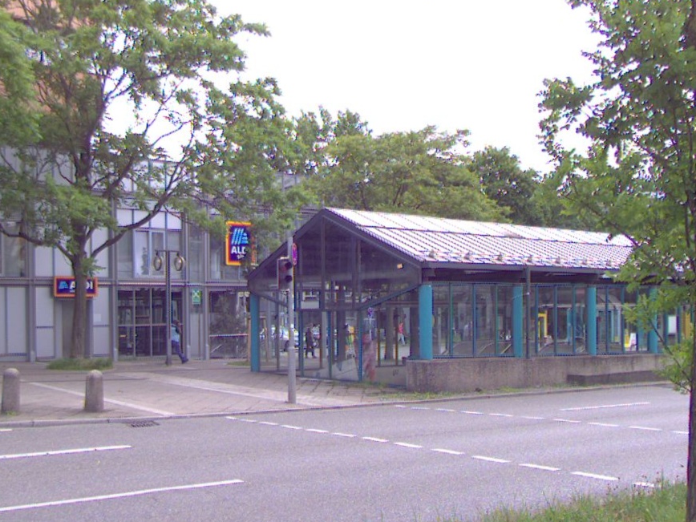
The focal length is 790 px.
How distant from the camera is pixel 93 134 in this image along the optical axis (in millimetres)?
23447

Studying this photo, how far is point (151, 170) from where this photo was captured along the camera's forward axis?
28.4 metres

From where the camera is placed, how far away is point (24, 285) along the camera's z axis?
28405 millimetres

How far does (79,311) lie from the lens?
1195 inches

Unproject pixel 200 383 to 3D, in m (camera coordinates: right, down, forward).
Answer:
(-3.57, 2.83, 18.59)

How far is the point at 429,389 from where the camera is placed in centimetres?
1804

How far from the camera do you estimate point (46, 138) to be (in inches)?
962

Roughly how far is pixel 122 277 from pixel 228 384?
46.3 feet

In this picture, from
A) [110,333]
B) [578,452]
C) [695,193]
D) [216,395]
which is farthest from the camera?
[110,333]

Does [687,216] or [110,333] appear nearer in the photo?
[687,216]

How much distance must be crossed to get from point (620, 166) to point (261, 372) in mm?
17000

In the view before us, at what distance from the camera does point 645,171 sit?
5365mm

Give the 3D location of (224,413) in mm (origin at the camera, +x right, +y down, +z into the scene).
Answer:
(-2207, 2599, 13764)

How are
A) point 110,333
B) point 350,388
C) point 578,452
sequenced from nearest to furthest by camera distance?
point 578,452, point 350,388, point 110,333

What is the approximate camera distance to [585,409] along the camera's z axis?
14125mm

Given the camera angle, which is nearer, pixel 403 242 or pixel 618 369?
pixel 403 242

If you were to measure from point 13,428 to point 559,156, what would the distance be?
953 cm

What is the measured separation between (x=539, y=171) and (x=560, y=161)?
17 cm

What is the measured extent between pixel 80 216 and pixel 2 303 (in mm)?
7466

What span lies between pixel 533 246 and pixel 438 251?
5.10m

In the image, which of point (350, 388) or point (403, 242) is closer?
point (350, 388)

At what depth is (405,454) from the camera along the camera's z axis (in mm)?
9044

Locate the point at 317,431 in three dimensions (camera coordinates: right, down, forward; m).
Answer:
(-0.44, 2.29, 10.89)
